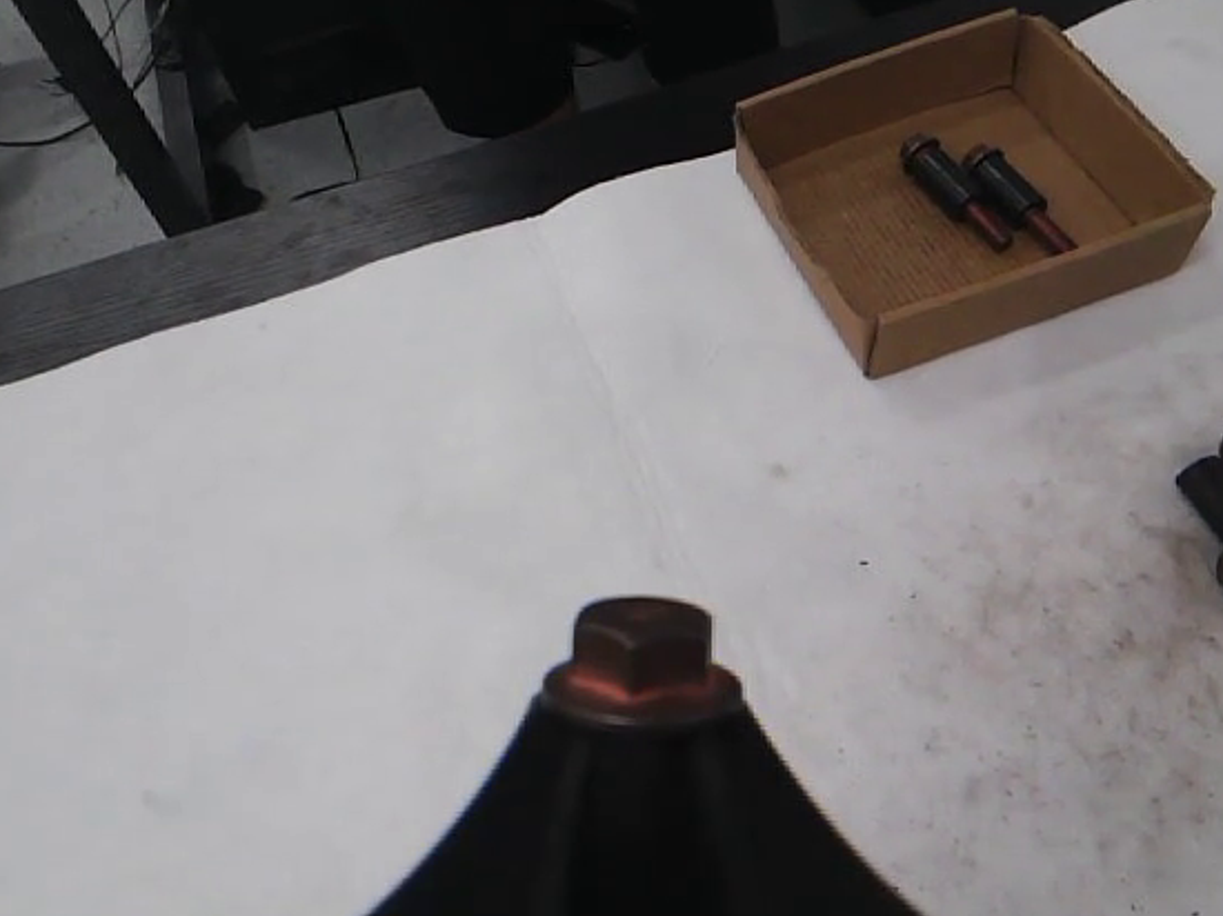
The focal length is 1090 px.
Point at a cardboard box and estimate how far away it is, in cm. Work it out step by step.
Pixel: (1039, 276)
Endpoints: (786, 248), (1146, 120)
Apparent span = sqrt((1146 - 786)^2 + (248 - 120)^2) = 382 px
Actual span: about 16.8 cm
Depth = focal length * actual span / apparent span = 1090 * 16.8 / 382 = 47.9 cm
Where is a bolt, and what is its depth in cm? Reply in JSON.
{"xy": [639, 645], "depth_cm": 10.8}
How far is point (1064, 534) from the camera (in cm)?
42.5
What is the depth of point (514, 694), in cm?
41.3
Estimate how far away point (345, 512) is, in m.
0.468
